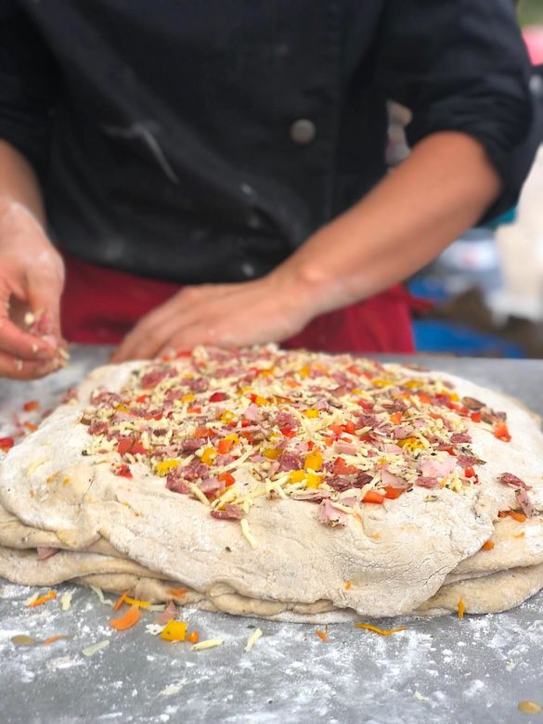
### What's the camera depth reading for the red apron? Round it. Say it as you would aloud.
one hundred thirty-eight centimetres

